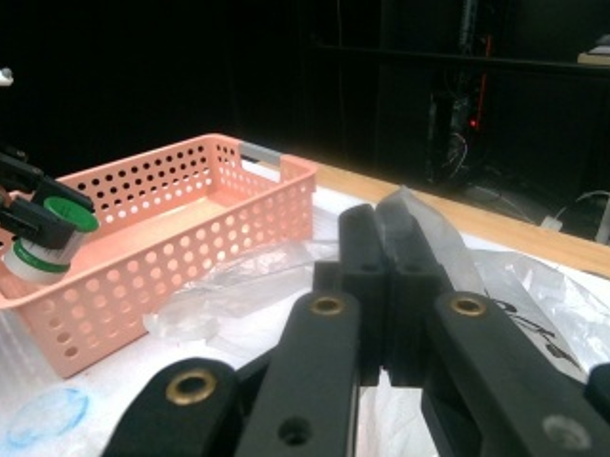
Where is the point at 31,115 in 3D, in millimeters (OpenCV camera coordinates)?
(-646, -270, 1037)

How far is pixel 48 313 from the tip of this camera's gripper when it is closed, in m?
0.269

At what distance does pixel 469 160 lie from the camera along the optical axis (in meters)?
2.014

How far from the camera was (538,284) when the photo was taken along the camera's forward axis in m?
0.310

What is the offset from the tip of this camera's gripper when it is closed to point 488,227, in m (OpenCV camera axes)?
(0.203, -0.008, 0.370)

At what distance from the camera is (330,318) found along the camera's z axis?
69 mm

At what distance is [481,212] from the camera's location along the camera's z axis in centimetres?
51.6

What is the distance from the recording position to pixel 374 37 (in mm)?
1376

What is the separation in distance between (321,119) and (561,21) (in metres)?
1.097

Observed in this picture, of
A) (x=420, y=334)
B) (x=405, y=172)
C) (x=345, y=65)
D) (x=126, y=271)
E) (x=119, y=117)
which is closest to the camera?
(x=420, y=334)

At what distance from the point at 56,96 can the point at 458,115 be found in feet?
5.263

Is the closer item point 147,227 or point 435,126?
point 147,227

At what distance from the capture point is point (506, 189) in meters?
1.954

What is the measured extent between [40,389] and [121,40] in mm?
1062

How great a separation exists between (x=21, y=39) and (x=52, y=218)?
923 mm

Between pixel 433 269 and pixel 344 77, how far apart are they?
4.939 ft

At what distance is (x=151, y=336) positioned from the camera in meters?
0.358

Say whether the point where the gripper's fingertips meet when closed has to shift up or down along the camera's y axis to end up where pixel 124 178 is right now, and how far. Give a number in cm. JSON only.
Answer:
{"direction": "up", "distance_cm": 6.6}

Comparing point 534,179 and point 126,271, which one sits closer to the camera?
point 126,271

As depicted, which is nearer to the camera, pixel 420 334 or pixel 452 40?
pixel 420 334

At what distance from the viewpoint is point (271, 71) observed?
4.948ft

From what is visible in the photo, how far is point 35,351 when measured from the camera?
0.357m

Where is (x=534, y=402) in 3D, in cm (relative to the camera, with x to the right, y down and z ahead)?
(2.8, 2.2, 4.9)

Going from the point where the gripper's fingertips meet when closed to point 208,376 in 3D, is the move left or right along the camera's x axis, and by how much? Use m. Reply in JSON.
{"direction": "left", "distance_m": 0.032}

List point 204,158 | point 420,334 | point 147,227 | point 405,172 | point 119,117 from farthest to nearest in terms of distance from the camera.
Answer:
1. point 405,172
2. point 119,117
3. point 204,158
4. point 147,227
5. point 420,334

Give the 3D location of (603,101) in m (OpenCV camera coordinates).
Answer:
(1.066, -0.454, 1.384)

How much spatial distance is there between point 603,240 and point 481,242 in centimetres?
138.3
